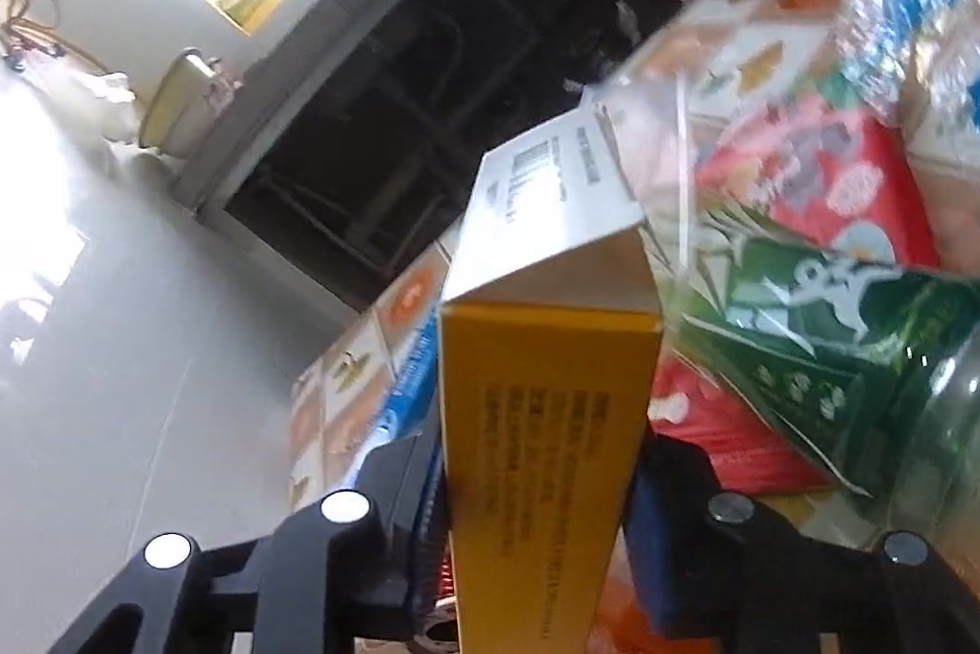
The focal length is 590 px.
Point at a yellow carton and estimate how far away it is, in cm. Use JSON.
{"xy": [550, 304], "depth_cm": 8.2}
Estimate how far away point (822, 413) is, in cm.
13.4
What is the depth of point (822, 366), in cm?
13.5
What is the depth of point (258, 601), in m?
0.06
